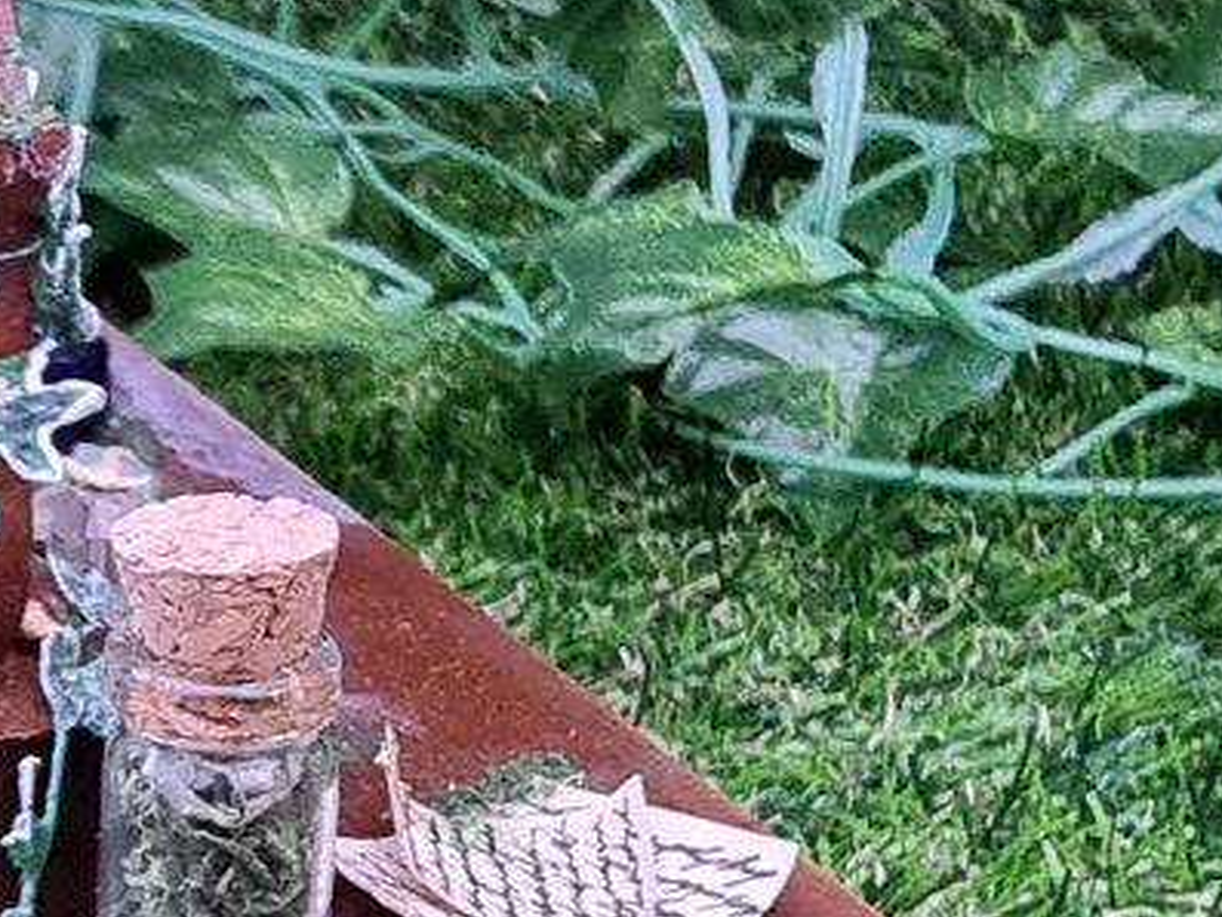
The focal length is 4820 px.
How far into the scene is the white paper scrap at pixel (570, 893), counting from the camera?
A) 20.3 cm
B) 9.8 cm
A
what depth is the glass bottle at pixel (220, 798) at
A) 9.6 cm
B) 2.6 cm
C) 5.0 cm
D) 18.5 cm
D
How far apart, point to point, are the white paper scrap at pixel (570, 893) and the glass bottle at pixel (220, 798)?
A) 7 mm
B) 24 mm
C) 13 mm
B
